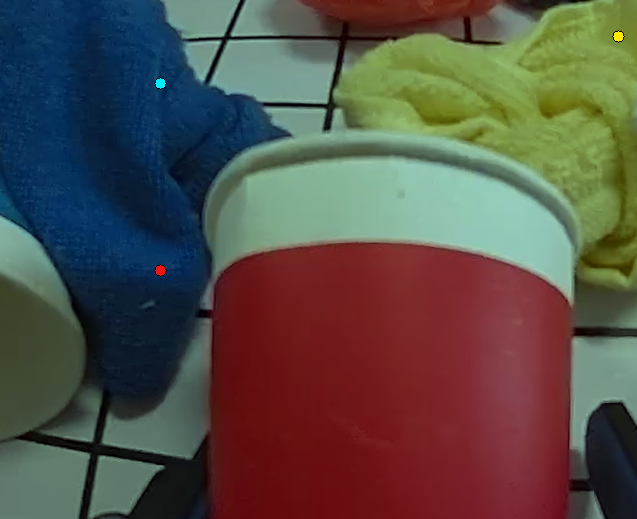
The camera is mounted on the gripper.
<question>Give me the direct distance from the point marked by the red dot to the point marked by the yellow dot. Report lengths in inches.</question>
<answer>The distance is about 5.0 inches.</answer>
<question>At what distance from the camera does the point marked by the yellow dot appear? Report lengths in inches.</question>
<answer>The depth is 5.3 inches.</answer>
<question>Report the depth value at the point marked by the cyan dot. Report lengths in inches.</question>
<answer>Around 5.1 inches.</answer>
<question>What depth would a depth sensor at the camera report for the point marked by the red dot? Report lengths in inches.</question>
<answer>The depth is 5.0 inches.</answer>
